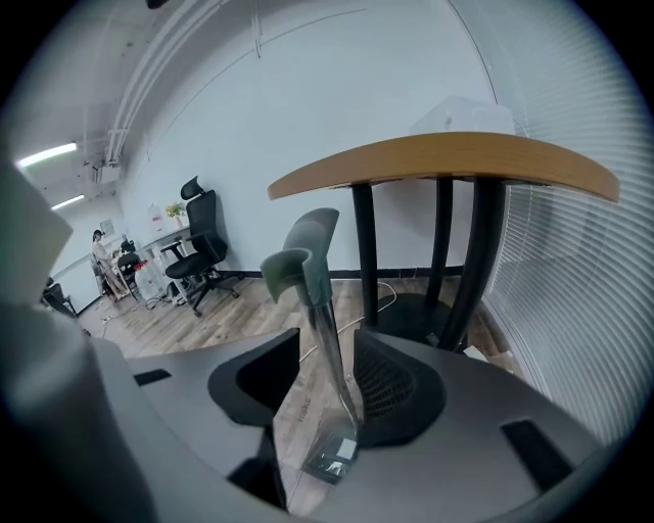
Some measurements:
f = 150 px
1. Can you tell how far the spot at pixel [410, 247] is from the camera? Report lengths in centimetres. Number only.
106.3
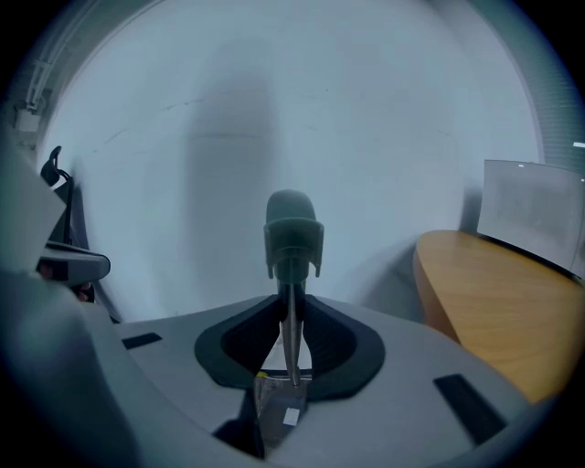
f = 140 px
2. Can you tell how far the spot at pixel [414, 232] is from the camera? Report lengths in centimetres. Number only.
33.5
